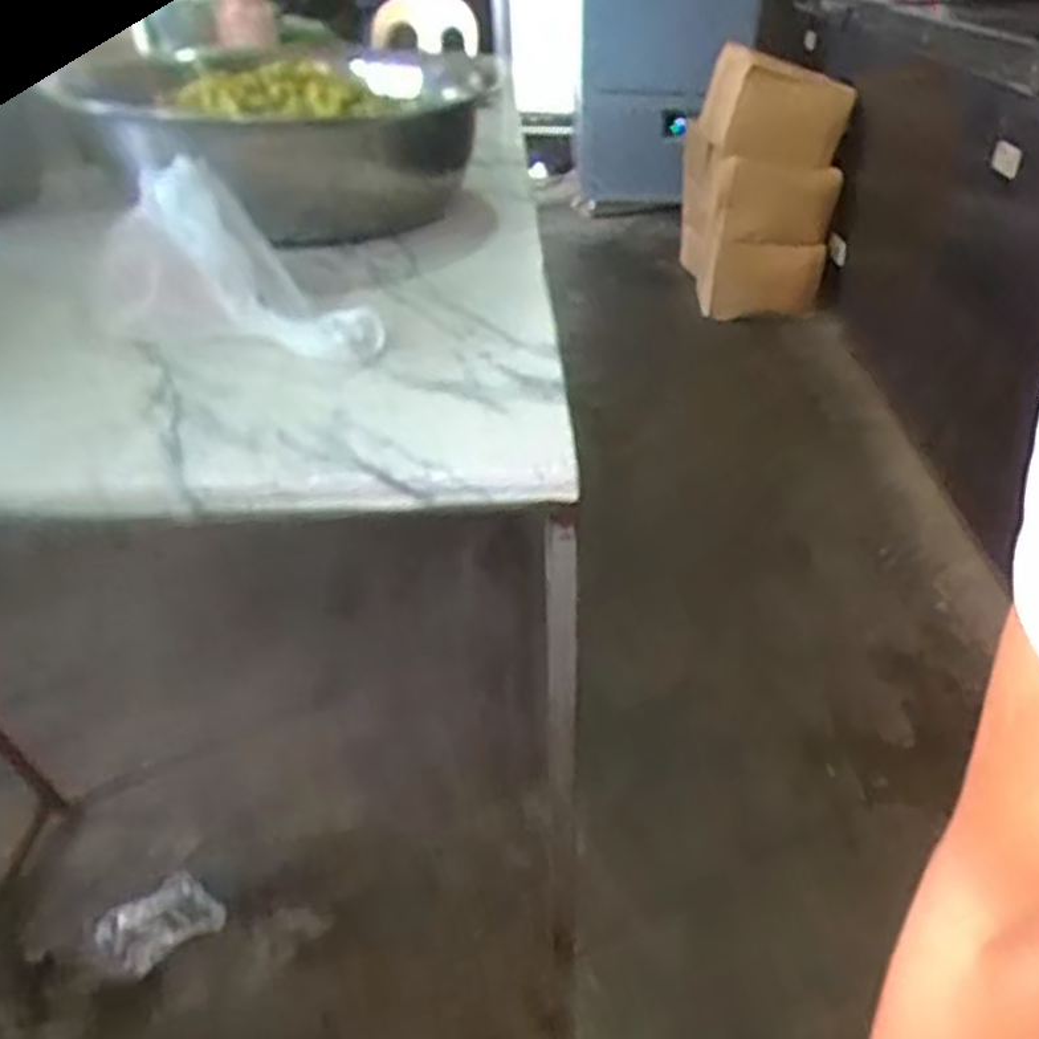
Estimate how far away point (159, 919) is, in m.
1.055
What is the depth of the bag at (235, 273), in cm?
85.6
